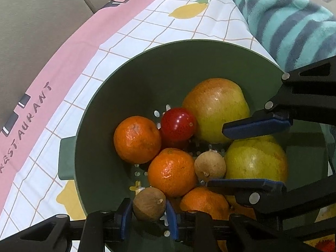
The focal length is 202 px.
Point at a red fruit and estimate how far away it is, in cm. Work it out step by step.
Location: (178, 124)
Edge pixels: (160, 125), (196, 125)
Size in pixels = 196 − 160 = 36 px
Real size ≈ 3.1 cm
Depth = focal length × real size / size in pixels = 202 × 3.1 / 36 = 17.4 cm
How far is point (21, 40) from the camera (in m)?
0.269
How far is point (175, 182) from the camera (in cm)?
16.3
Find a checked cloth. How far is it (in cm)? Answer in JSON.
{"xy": [45, 148], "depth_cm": 25.0}
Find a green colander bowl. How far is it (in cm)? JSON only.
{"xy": [121, 83], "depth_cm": 16.4}
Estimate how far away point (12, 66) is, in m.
0.279
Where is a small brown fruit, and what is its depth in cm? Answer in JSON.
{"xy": [149, 203], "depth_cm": 14.7}
